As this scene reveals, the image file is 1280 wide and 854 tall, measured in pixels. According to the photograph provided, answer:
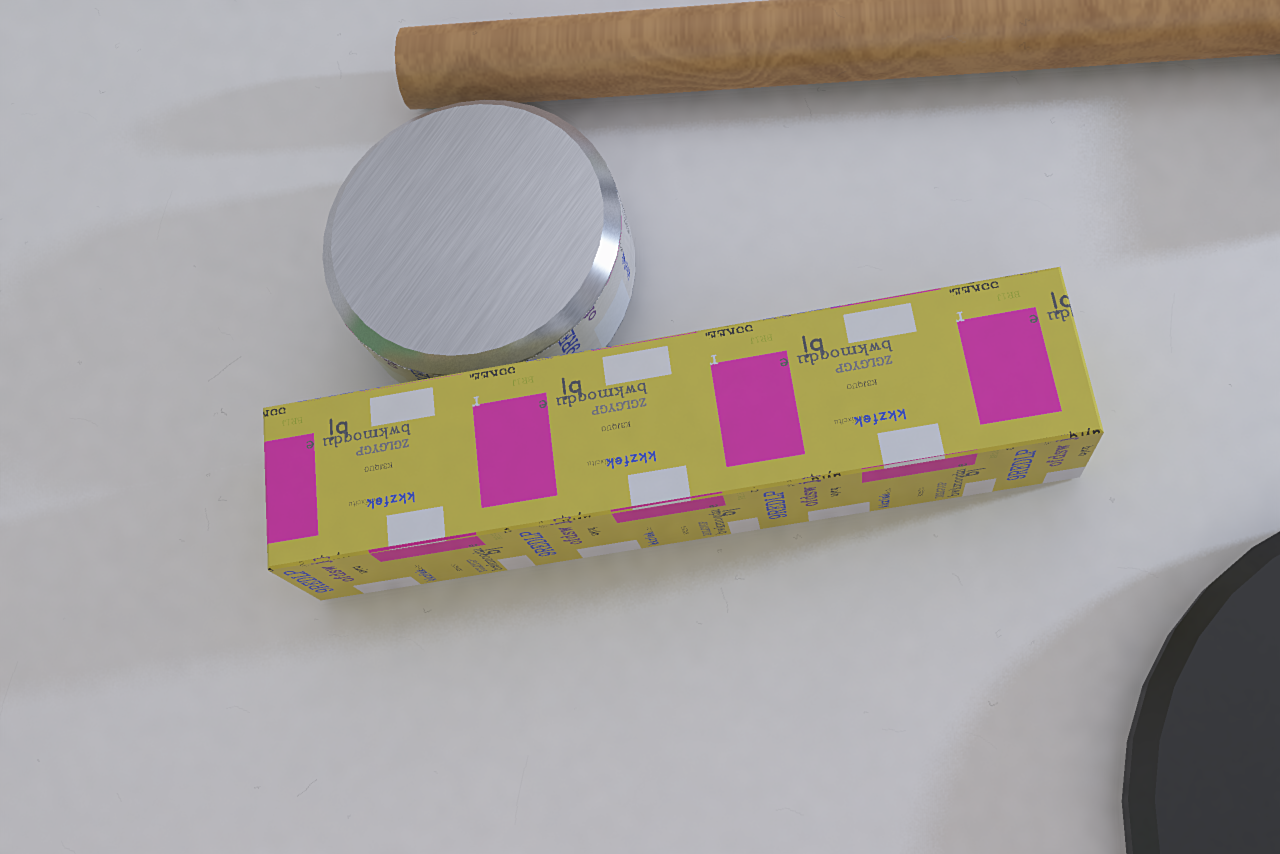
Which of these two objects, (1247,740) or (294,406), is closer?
(1247,740)

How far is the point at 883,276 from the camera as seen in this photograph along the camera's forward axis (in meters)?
0.384

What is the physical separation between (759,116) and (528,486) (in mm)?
144

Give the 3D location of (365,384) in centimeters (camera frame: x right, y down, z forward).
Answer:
(-8.1, -1.3, 39.6)

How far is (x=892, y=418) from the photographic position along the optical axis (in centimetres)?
32.9

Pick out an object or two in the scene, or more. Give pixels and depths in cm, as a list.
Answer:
- can [479,242]: 36.6 cm

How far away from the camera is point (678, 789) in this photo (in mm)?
345

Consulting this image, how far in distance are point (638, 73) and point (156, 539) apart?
0.196 m

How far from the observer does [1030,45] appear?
0.379m

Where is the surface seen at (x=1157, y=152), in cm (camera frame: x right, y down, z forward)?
(14.8, -7.8, 38.4)

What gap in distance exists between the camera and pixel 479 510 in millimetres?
337

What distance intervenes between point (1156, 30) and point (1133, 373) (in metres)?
0.097

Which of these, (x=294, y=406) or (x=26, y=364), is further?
(x=26, y=364)

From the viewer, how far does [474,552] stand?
13.77 inches

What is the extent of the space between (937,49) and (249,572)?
0.807 ft

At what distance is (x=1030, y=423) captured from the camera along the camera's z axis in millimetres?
324

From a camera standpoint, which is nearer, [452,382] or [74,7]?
[452,382]

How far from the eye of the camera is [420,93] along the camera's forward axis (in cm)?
40.7
